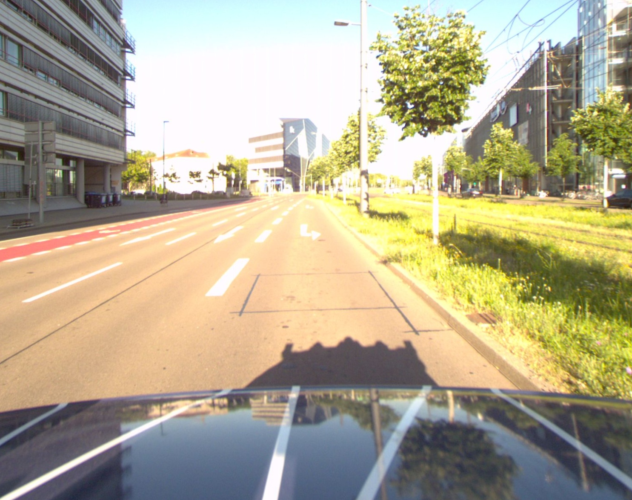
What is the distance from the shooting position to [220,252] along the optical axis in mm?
10437

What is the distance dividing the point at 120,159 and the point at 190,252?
33080 mm

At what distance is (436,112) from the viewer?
26.0ft

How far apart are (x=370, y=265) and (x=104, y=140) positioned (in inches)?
1342

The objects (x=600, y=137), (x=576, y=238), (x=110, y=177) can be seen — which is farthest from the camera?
(x=110, y=177)

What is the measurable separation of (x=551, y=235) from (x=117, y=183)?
42.9 meters

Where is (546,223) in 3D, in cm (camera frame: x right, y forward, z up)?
(1032, 1804, 128)

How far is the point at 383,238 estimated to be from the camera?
37.1 feet

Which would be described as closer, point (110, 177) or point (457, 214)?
point (457, 214)

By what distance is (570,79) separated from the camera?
5610 centimetres

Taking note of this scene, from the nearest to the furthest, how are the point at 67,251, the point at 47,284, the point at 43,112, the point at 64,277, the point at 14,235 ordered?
1. the point at 47,284
2. the point at 64,277
3. the point at 67,251
4. the point at 14,235
5. the point at 43,112

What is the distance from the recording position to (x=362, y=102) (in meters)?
15.6

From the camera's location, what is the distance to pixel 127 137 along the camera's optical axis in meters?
42.9

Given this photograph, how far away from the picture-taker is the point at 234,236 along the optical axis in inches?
543

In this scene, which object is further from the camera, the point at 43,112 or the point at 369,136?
the point at 43,112

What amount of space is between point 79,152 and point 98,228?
1481cm

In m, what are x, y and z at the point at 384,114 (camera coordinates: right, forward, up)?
(1.65, 9.11, 3.29)

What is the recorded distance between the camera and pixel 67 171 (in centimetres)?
2982

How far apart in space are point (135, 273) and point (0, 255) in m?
6.14

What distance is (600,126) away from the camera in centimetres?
1941

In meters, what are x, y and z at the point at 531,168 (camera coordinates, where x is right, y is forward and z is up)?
(28.07, 51.17, 10.86)

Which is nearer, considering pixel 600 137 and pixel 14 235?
pixel 14 235

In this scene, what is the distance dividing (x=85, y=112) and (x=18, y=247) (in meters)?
22.3
